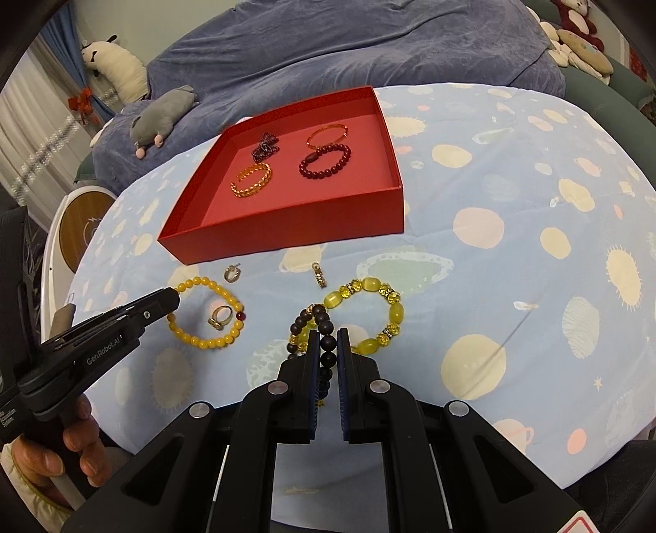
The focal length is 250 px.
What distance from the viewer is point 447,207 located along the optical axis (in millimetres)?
204

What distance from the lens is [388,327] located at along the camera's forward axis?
0.544ft

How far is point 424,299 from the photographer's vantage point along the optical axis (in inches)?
6.74

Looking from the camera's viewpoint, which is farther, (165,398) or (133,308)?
(165,398)

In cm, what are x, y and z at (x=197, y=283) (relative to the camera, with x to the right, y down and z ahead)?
(-13.3, 0.8, 23.2)

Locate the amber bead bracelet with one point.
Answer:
[205,342]

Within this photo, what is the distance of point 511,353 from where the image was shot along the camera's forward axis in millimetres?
132

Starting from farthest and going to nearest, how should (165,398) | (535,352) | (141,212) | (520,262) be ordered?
(141,212) > (165,398) > (520,262) > (535,352)

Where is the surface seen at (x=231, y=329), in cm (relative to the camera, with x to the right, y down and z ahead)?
(-8.1, 4.5, 19.7)

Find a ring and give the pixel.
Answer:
(220,317)

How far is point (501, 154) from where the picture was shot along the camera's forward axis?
22.0 cm

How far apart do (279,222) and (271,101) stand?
801mm

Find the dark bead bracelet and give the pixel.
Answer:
[324,328]

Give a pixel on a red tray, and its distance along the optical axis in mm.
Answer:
(287, 238), 215 mm

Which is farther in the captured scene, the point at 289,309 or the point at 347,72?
the point at 347,72

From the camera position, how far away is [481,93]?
0.307 meters

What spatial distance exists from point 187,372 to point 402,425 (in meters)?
0.204

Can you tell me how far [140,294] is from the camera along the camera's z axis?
0.268m

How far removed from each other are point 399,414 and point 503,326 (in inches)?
4.89

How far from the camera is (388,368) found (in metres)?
0.154

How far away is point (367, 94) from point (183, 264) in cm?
33.2

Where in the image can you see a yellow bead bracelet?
(394,314)
